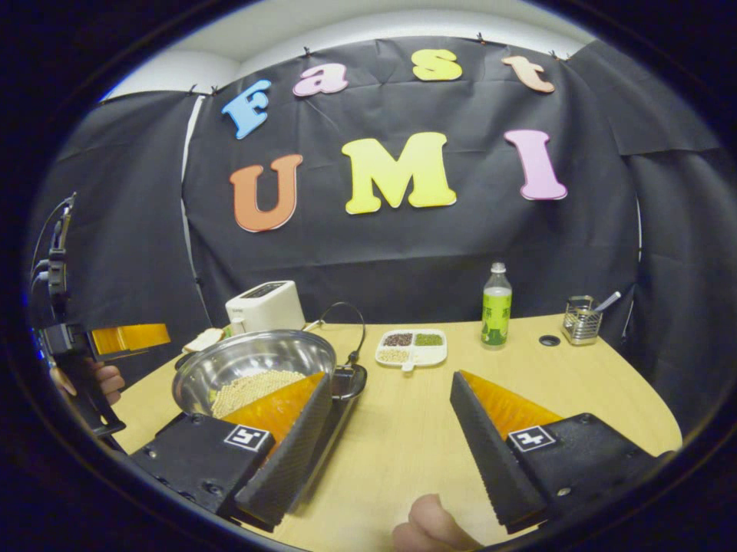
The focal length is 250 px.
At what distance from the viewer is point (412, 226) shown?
0.771 meters

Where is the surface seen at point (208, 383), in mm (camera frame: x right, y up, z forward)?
(-297, -216, 337)

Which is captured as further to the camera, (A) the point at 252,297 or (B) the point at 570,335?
(A) the point at 252,297

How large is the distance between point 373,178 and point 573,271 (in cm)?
78.5

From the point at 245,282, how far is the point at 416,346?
701 mm

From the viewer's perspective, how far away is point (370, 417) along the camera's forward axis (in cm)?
34.7

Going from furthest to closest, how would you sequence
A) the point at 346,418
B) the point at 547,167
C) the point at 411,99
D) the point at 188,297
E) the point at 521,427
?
the point at 188,297, the point at 411,99, the point at 547,167, the point at 346,418, the point at 521,427

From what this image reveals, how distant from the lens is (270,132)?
73.3cm

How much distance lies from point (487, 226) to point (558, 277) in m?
0.329

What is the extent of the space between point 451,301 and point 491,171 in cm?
52.1

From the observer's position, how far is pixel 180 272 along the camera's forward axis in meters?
0.779

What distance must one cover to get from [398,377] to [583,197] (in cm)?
88.2

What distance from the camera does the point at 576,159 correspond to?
539 millimetres

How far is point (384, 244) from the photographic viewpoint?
0.800 metres

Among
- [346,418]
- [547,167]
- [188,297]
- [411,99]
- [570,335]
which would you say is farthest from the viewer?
[188,297]

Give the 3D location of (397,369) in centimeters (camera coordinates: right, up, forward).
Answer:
(5.9, -22.5, 48.8)

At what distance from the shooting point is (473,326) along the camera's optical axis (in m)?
0.622

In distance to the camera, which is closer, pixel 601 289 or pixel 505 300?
pixel 505 300

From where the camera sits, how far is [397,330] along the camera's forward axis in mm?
654

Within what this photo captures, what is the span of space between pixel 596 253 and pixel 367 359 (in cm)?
87.0

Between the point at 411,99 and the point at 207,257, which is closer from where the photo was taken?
the point at 411,99

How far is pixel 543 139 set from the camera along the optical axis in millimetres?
565

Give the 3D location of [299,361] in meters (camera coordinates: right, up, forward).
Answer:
(-0.131, -0.177, 0.419)
